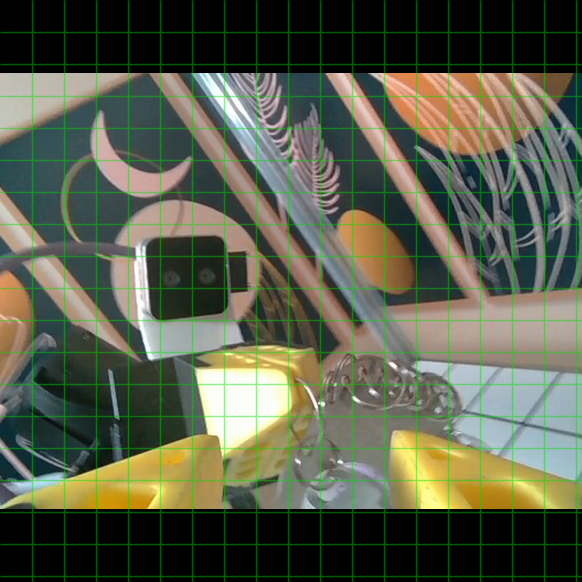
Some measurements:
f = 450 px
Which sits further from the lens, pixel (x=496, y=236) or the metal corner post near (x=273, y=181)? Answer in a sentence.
That would be the metal corner post near (x=273, y=181).
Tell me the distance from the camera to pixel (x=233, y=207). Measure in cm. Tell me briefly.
About 82.6cm.
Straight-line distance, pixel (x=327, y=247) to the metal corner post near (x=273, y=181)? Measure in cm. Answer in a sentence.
They're about 16.1cm apart.
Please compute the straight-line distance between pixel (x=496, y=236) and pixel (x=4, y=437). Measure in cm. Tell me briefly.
About 74.1cm.
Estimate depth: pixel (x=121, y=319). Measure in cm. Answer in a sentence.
I'd estimate 73.4cm.
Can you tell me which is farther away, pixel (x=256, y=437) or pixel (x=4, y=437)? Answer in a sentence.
Pixel (x=4, y=437) is more distant.
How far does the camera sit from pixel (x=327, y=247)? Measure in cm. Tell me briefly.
87.1cm from the camera.
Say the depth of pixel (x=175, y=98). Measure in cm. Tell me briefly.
Estimated at 79.7cm.
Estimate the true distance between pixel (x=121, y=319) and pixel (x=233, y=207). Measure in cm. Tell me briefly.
Straight line: 27.6cm.
